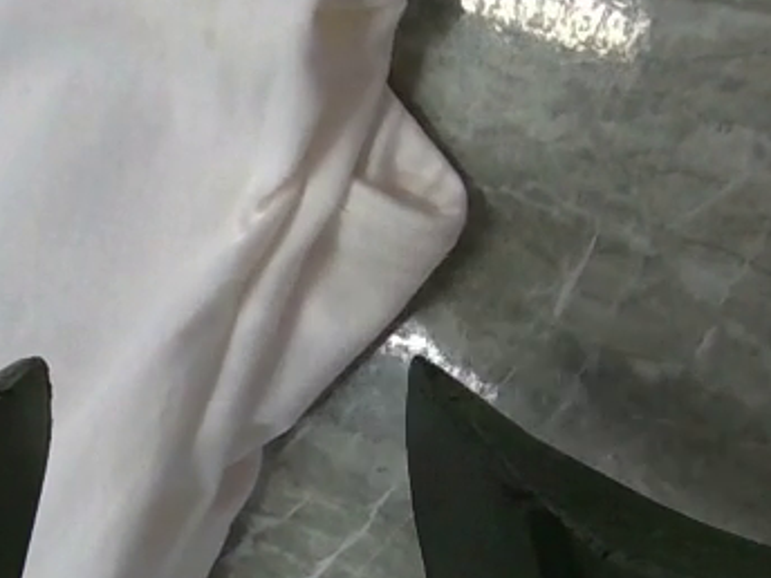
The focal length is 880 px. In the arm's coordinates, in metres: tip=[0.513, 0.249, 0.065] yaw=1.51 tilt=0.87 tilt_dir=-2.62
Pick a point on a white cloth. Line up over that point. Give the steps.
White cloth: at (5, 95)
Going straight down, the gripper lands at: (321, 338)
Gap right in the picture ≈ -0.080 m
Gap up in the picture ≈ 0.048 m
Picture right, in the arm's axes = (cos(yaw), sin(yaw)) = (cos(1.51), sin(1.51)) = (0.061, 0.998)
Picture up, in the arm's axes = (-sin(yaw), cos(yaw)) = (-0.998, 0.061)
Move = gap right × picture right + gap up × picture up = -0.080 × (0.061, 0.998) + 0.048 × (-0.998, 0.061) = (-0.053, -0.077) m
Goal = tip + move = (0.513, 0.249) + (-0.053, -0.077) = (0.460, 0.172) m
Distance to move = √((-0.053)² + (-0.077)²) = 0.093 m
Already lined up (within 0.02 m)? 0.093 ≥ 0.02, so no
